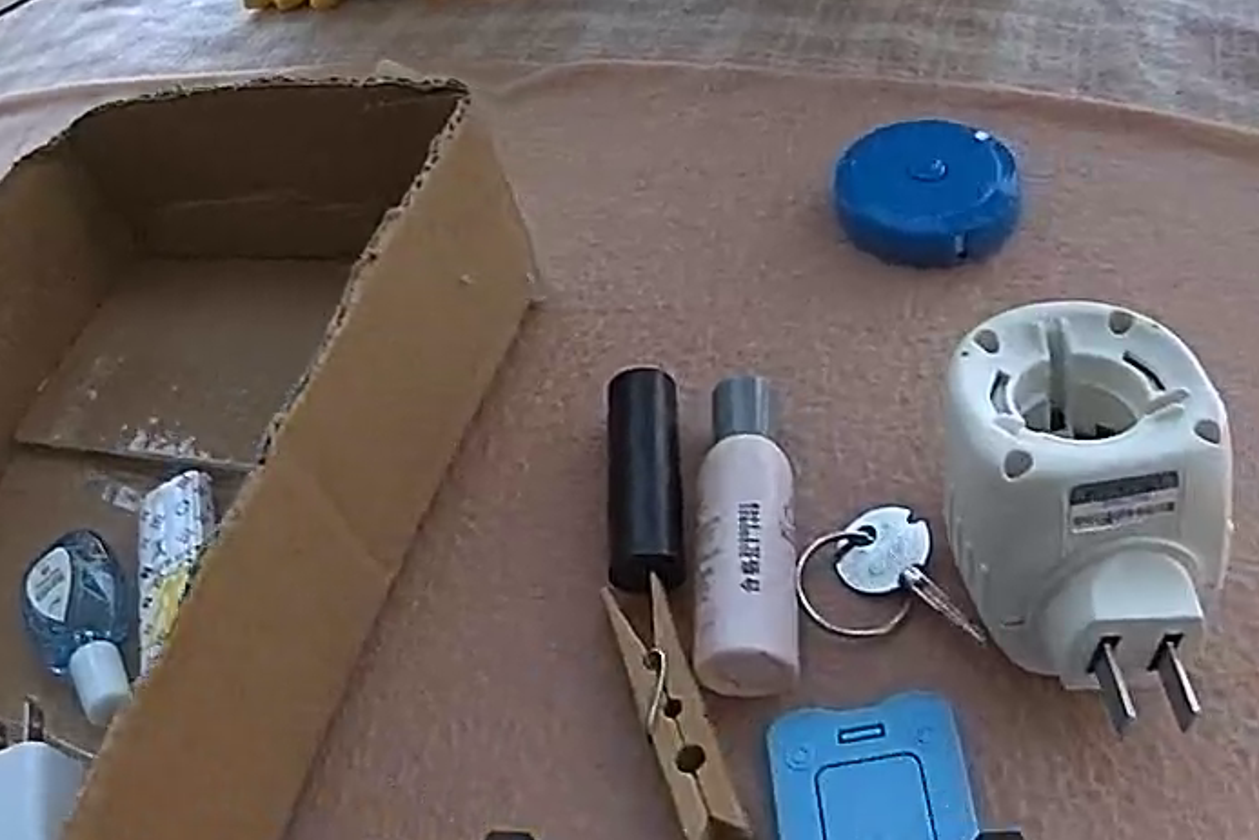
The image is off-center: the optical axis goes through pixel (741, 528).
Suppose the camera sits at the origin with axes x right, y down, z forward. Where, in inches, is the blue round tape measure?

[1.7, -3.8, 10.8]

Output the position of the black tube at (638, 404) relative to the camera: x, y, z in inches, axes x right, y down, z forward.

[-1.0, -1.5, 9.7]

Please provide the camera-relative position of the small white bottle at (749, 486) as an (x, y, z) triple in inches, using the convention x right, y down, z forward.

[0.0, -0.7, 9.0]

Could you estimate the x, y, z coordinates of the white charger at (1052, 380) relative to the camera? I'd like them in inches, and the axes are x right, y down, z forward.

[2.3, -1.5, 8.3]

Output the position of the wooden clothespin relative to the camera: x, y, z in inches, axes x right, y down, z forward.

[-0.5, 1.2, 8.2]

